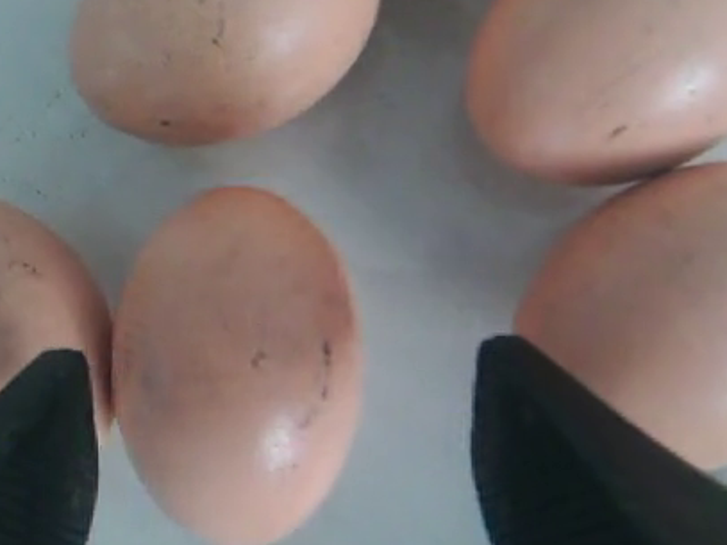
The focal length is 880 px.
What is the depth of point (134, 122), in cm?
15.0
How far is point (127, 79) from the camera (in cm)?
14.5
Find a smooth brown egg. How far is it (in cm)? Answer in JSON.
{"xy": [234, 6], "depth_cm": 13.9}
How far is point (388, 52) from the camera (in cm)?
18.1
